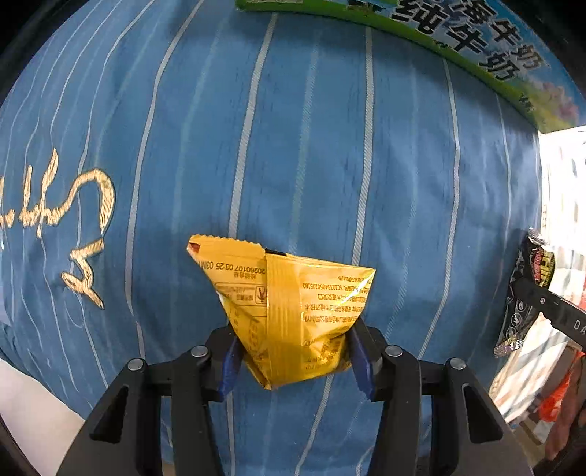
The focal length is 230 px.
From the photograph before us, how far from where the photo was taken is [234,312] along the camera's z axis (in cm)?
8.4

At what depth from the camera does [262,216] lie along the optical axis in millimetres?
127

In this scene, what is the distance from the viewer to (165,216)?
0.12m

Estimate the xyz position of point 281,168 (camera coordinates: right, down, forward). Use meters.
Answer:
(-0.009, -0.046, 0.126)

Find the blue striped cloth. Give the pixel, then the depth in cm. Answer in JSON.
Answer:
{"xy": [329, 146], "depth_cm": 12.6}

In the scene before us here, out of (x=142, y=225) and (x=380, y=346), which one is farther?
(x=142, y=225)

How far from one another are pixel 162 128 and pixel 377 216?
151 mm

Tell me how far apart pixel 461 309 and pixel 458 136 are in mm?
139

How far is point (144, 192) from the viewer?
0.12m

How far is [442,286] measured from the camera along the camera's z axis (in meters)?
0.14

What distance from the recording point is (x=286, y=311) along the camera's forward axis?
8.4 centimetres

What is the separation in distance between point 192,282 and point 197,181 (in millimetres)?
61

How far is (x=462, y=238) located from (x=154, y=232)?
0.21 meters

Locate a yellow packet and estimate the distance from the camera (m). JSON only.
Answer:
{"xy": [289, 314], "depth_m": 0.084}

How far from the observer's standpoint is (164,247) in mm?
125

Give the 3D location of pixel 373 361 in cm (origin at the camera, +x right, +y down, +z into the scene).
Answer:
(2.7, 4.1, 7.0)

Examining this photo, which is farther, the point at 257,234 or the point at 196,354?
the point at 257,234

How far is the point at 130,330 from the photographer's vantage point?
129mm

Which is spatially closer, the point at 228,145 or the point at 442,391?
the point at 442,391
